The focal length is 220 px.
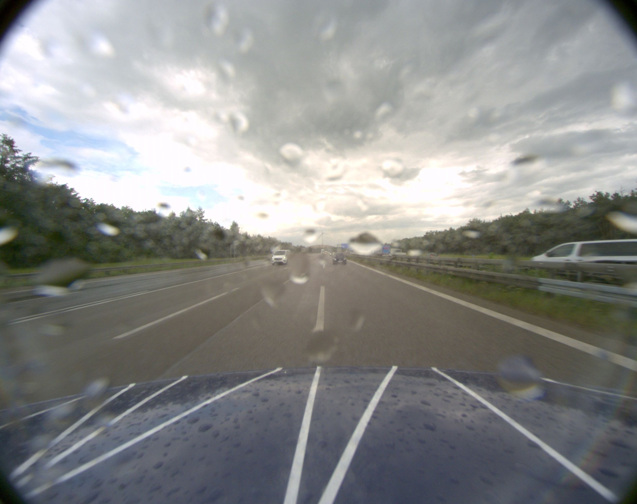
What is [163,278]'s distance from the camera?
16362 millimetres

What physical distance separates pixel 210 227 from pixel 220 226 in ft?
39.0

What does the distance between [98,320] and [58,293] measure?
8.29 meters

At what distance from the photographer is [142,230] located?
52919 mm

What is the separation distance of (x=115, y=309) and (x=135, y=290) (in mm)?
4616

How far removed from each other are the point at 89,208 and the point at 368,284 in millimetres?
59242

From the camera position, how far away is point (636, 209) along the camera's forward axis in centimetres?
3839

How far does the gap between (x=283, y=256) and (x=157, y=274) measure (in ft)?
44.5

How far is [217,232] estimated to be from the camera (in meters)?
63.0

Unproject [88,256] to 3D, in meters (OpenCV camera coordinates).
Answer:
(-28.60, 0.19, 27.64)

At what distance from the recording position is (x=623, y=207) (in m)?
36.9

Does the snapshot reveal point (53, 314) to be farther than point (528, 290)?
Yes

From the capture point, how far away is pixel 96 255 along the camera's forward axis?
28.5 meters

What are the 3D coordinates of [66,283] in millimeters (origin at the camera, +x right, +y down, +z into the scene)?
(-17668, 2008, 15612)

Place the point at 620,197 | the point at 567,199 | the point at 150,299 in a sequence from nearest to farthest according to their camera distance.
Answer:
the point at 150,299
the point at 620,197
the point at 567,199

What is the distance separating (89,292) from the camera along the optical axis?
1080 cm

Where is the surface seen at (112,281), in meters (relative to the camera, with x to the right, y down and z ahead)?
(-14.34, 1.87, 15.46)

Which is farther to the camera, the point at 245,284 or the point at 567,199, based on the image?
the point at 567,199

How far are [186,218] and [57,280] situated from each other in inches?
1449

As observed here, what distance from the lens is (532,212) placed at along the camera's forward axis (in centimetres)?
6393

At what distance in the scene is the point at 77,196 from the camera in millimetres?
42230

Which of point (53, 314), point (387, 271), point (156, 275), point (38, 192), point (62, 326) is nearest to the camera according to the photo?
point (62, 326)

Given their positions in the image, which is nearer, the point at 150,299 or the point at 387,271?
the point at 150,299
